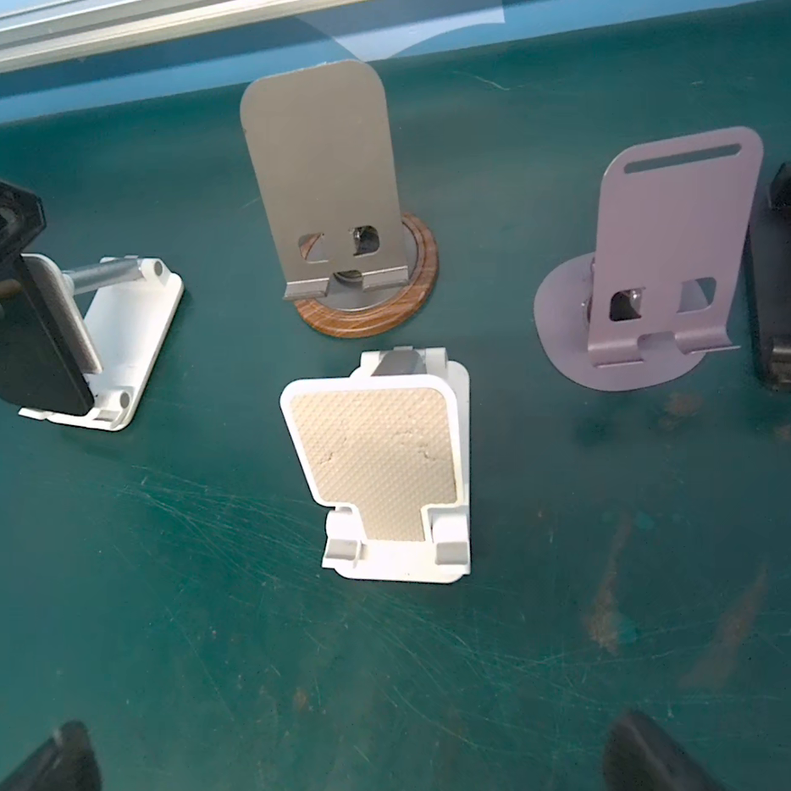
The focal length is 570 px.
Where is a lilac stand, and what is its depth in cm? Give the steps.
Pixel: (631, 306)
Opposite edges: (625, 390), (660, 141)
Span in pixels = sqrt((660 - 625)^2 + (390 - 141)^2) = 251 px
Actual span: about 11.1 cm
Distance from the camera = focal length * actual span / span in pixels = 570 * 11.1 / 251 = 25.2 cm
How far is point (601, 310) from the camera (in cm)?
24.7
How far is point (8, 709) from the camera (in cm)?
29.0
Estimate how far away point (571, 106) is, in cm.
37.3
